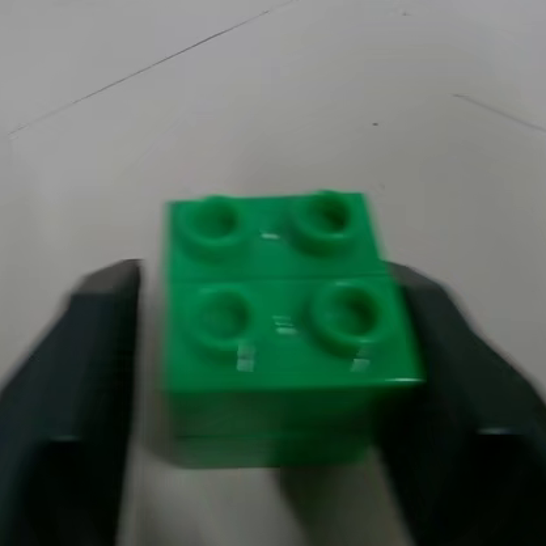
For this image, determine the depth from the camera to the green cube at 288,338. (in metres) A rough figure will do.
0.07 m
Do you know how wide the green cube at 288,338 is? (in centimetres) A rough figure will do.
3 cm
